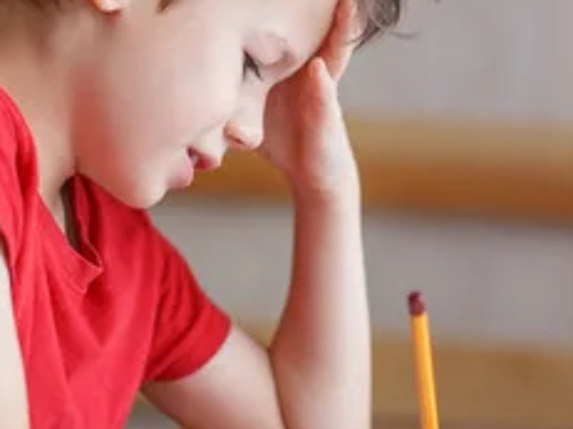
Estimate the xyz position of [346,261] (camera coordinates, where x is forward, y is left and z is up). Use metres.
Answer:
(1.28, -0.04, -0.03)

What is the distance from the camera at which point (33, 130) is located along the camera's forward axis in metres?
1.05

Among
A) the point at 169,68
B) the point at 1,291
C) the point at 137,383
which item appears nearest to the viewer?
the point at 1,291

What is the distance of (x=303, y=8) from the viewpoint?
3.51 feet

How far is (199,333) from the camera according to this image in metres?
1.26

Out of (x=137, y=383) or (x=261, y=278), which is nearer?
(x=137, y=383)

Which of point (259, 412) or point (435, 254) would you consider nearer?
point (259, 412)

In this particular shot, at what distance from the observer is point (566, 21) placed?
1.97 meters

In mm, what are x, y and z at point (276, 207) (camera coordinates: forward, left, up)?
(2065, 12, 9)

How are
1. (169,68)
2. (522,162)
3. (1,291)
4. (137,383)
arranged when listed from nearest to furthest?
1. (1,291)
2. (169,68)
3. (137,383)
4. (522,162)

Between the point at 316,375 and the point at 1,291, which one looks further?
the point at 316,375

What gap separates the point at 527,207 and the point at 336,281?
73cm

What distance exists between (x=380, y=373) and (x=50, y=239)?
39.5 inches

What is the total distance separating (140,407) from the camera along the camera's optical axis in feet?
6.86

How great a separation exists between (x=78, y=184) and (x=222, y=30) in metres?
0.22

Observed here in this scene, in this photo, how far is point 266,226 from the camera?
2.07 meters

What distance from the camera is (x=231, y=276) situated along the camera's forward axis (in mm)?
2081

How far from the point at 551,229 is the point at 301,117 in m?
0.78

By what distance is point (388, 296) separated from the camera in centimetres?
203

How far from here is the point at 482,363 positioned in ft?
6.52

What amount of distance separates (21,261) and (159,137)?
12 cm

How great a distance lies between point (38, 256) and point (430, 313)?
3.38ft

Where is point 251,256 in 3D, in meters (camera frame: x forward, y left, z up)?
(2.07, 0.04, -0.05)
